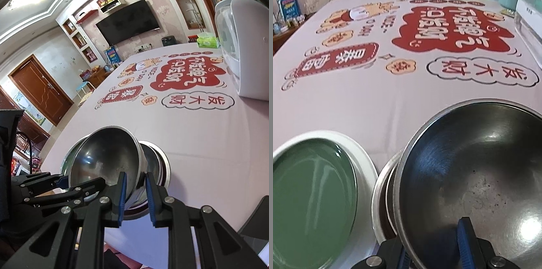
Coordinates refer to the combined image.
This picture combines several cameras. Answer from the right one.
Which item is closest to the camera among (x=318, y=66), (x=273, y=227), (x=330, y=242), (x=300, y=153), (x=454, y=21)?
(x=330, y=242)

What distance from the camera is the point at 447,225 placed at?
0.106m

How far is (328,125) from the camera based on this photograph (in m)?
0.308

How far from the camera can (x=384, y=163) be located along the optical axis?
0.256 metres

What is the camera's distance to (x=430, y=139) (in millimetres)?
108

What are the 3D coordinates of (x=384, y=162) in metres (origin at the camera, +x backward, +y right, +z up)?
(-0.257, -0.030, -0.036)

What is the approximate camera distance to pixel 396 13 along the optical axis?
0.550 m

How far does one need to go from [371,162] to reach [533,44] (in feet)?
1.406

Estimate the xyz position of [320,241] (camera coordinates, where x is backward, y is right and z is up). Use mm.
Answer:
(-176, -97, -107)

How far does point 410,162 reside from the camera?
3.97 inches

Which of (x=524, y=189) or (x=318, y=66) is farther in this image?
(x=318, y=66)

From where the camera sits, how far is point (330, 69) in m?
0.403

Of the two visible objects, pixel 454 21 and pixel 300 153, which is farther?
pixel 454 21

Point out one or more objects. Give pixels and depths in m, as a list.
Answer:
- white plate [366,161]: 0.239 m
- tilted steel bowl [493,181]: 0.120 m

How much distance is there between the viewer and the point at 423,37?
435 mm

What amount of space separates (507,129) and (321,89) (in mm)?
352

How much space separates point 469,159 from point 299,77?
1.442ft

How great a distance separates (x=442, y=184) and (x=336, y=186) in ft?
0.458
